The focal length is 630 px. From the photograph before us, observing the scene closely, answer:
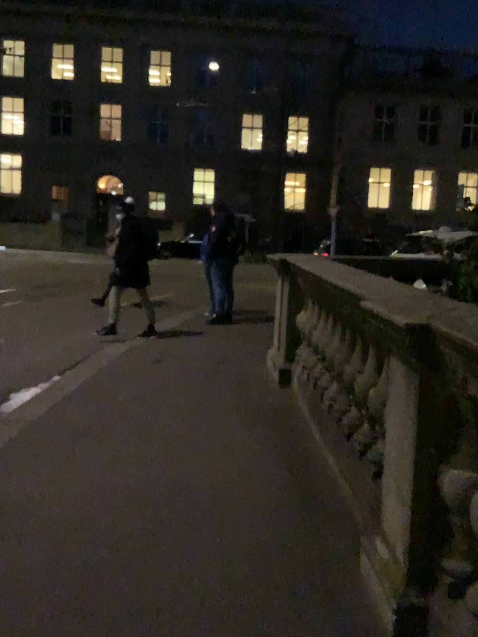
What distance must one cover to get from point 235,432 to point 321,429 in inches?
21.4

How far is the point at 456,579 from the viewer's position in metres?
1.92

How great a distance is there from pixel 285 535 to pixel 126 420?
5.86ft

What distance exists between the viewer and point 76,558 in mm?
2506

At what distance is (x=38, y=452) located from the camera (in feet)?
11.9

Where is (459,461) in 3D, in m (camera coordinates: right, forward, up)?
(0.68, 1.93, -0.44)

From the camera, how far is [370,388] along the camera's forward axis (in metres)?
3.12

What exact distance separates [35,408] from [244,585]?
8.60ft

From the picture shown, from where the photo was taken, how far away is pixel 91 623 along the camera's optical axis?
2117 mm

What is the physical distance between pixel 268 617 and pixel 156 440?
1808mm

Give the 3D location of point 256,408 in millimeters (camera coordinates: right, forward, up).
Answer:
(125, 4563, -651)

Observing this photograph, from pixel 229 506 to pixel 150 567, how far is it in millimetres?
617

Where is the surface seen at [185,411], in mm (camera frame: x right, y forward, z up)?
(-372, 4434, -651)

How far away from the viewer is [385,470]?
2180mm

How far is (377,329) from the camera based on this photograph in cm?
249

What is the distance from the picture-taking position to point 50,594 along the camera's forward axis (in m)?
2.27

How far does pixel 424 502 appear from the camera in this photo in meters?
2.05
